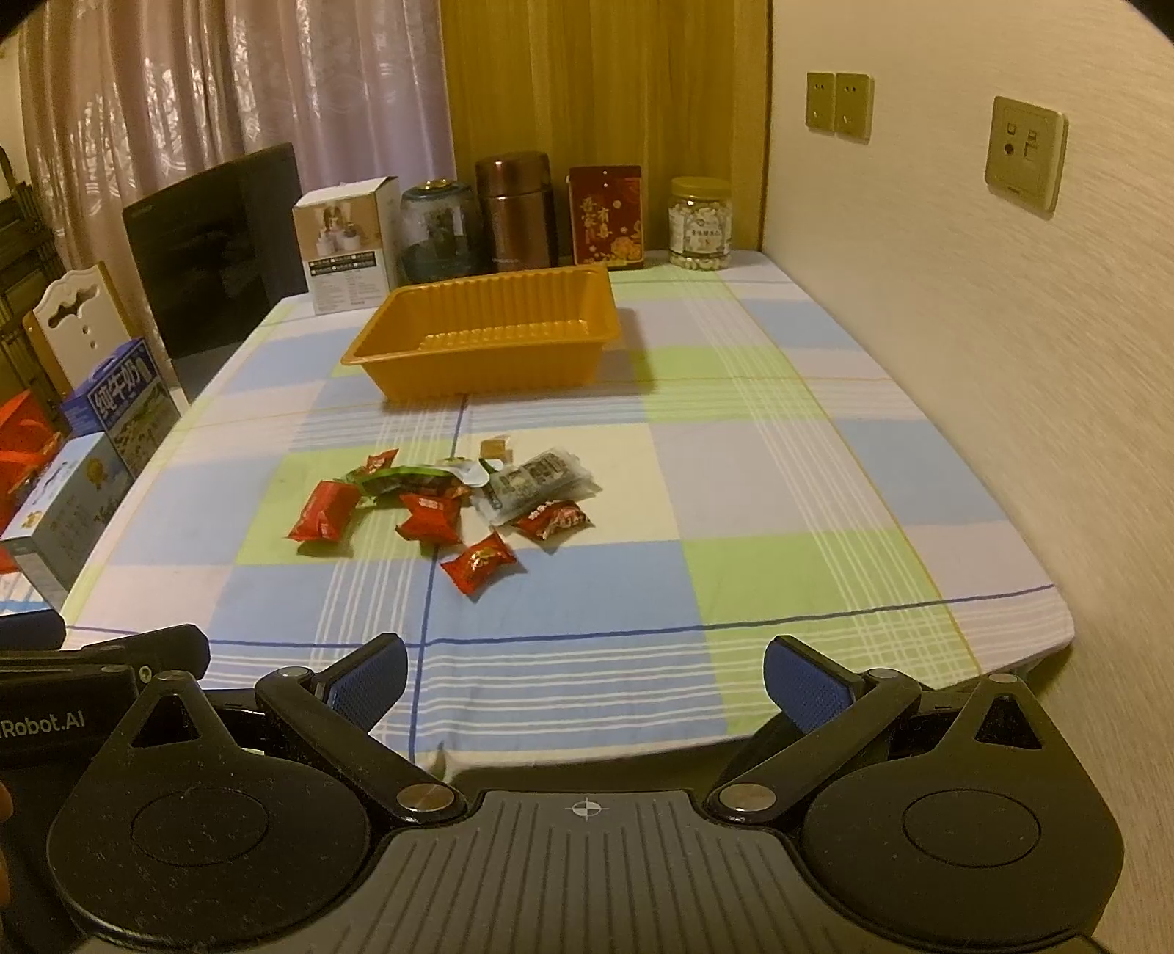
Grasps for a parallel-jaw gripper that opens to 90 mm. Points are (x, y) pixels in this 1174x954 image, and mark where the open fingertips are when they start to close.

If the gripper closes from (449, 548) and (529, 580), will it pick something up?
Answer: No

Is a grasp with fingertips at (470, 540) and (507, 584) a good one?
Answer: Yes

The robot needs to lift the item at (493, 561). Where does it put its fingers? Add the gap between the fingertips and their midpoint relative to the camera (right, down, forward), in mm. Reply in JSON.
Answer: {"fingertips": [[437, 586], [519, 549]], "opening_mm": 61, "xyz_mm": [-74, 40, 361]}

